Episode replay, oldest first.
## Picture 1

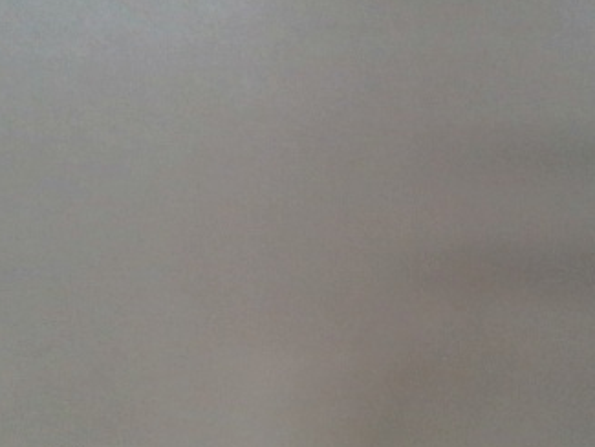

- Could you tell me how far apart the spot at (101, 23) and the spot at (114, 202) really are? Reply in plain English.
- Just about 154 millimetres.
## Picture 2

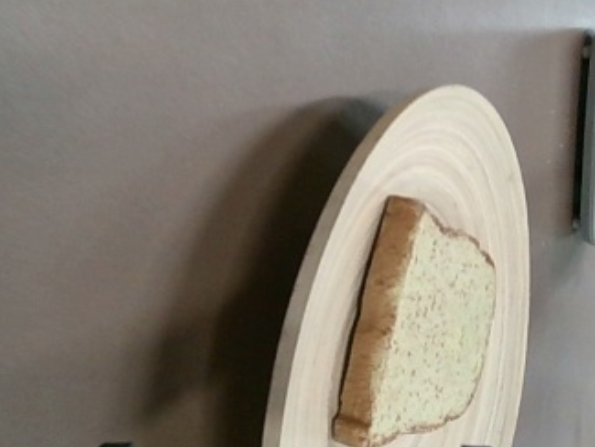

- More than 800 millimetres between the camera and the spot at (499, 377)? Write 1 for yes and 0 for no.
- 0
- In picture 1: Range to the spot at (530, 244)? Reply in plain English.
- The camera is 619 millimetres from the spot at (530, 244).
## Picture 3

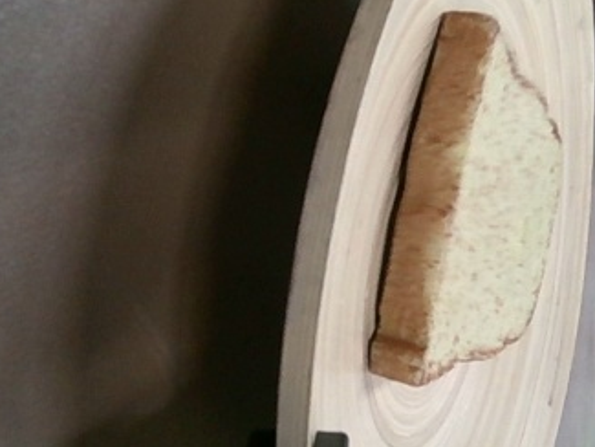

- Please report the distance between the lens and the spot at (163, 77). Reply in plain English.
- Its depth is about 155 millimetres.
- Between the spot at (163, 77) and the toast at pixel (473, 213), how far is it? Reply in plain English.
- They're about 118 millimetres apart.
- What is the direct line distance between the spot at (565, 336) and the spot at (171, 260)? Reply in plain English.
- About 309 millimetres apart.
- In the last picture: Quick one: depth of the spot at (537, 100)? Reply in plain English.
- The camera is 274 millimetres from the spot at (537, 100).
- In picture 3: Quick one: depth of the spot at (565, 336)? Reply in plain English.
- The camera is 404 millimetres from the spot at (565, 336).
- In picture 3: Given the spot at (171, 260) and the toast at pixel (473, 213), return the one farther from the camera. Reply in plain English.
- Looks like the toast at pixel (473, 213).
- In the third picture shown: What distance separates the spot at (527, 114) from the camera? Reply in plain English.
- Looks like 266 millimetres.
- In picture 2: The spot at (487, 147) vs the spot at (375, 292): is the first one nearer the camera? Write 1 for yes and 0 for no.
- 0
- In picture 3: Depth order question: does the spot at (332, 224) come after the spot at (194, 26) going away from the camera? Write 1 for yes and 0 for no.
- 0
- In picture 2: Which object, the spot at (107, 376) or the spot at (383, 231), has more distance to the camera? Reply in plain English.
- the spot at (383, 231)
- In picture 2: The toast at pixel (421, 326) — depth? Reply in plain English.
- Roughly 348 millimetres.
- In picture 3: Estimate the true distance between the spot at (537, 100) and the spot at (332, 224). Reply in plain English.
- 169 millimetres
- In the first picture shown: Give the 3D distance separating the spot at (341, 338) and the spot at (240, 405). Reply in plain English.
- About 119 millimetres, straight-line.
